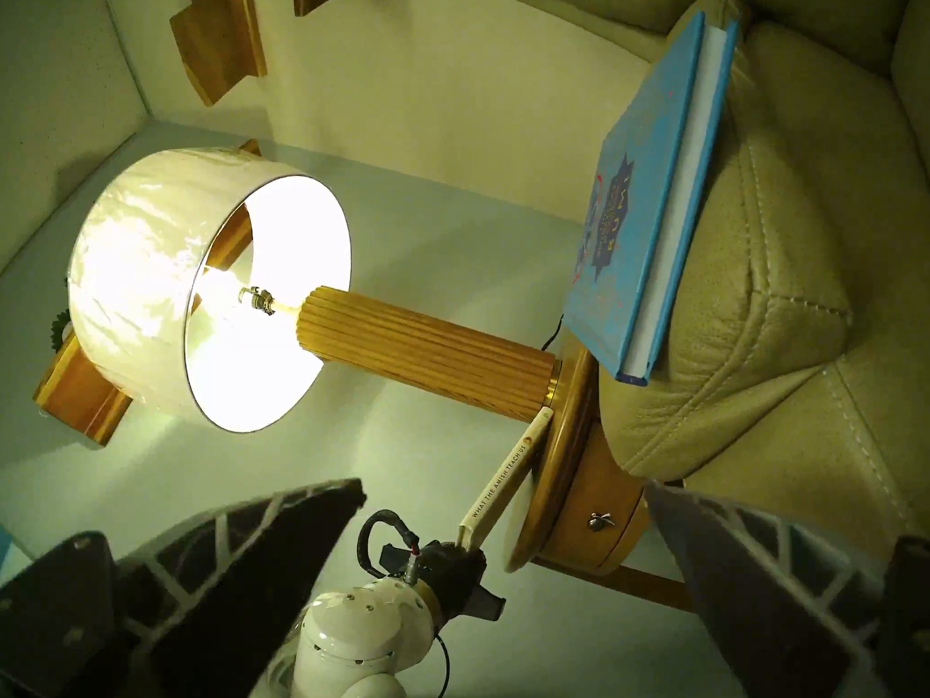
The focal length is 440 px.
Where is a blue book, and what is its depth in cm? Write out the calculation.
Position in the image: (655, 154)
Edges: (606, 369), (683, 31)
Size in the image = √((683 − 606)² + (369 − 31)²) = 347 px
True size ≈ 15.8 cm
Distance from the camera = focal length × true size / size in the image = 440 × 15.8 / 347 = 20.0 cm
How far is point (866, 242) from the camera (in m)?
0.18
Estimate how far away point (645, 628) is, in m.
0.88
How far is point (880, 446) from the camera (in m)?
0.14
